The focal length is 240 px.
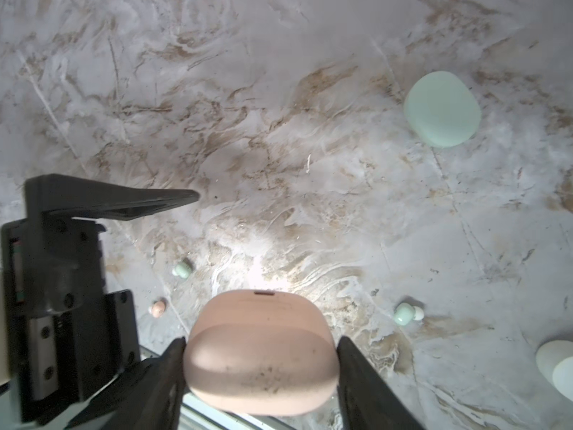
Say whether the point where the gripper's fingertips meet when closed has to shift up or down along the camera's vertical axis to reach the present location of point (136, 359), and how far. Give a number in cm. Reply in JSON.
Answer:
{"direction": "down", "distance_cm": 4.8}

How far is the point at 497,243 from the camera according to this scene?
237 mm

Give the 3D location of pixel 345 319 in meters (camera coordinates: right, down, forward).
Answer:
(0.064, 0.109, 0.278)

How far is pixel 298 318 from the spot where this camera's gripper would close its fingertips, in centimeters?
2.1

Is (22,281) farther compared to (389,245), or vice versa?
(389,245)

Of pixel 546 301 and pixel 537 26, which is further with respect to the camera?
pixel 546 301

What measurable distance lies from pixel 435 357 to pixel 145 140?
0.407m

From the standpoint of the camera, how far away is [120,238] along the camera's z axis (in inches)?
12.98

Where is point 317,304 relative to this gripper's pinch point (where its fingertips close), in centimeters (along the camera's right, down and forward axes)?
(4.5, 4.6, 18.8)

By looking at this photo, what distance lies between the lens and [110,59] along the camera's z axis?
0.946ft

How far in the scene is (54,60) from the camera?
30.7 cm

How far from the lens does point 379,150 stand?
0.800 feet

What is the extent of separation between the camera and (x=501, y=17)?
8.32 inches

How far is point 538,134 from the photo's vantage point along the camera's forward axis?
8.62 inches

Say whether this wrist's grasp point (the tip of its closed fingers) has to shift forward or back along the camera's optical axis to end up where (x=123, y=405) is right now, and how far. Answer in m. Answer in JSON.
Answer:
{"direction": "back", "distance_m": 0.035}

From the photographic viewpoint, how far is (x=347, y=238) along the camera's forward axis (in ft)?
0.864

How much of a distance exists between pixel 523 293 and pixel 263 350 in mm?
270

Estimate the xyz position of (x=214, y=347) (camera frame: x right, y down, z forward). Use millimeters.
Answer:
(-25, 42, 81)

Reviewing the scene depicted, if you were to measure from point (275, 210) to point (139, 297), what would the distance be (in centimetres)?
24.8

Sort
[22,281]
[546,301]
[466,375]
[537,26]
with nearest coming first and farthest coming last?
[22,281] → [537,26] → [546,301] → [466,375]

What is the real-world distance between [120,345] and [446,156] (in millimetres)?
301

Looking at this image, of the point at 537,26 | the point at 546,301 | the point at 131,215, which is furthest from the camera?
the point at 546,301

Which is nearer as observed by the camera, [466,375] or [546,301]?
[546,301]

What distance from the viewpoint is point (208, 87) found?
268mm

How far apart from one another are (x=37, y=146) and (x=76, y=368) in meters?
0.391

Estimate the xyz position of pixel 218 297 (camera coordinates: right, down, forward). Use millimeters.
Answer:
(-29, 32, 98)
